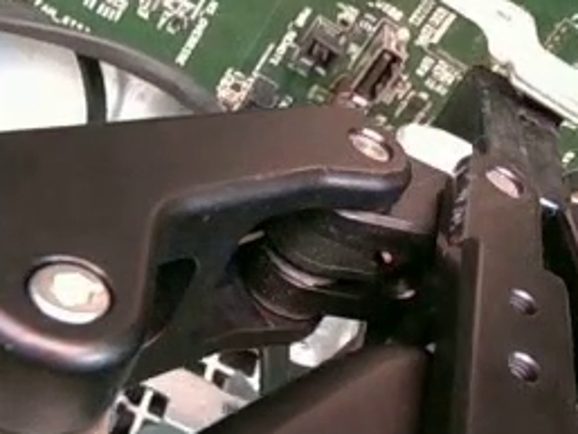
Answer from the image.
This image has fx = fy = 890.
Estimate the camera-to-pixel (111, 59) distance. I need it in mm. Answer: about 203 mm
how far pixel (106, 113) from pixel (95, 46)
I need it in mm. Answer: about 26 mm
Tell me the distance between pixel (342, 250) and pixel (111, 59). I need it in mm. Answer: about 106 mm
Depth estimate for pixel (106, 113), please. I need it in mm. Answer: about 225 mm
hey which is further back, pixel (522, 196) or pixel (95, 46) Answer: pixel (95, 46)
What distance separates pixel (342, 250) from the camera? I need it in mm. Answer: about 116 mm
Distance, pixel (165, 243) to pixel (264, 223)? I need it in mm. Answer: about 22 mm
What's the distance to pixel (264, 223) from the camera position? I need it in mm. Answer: about 109 mm
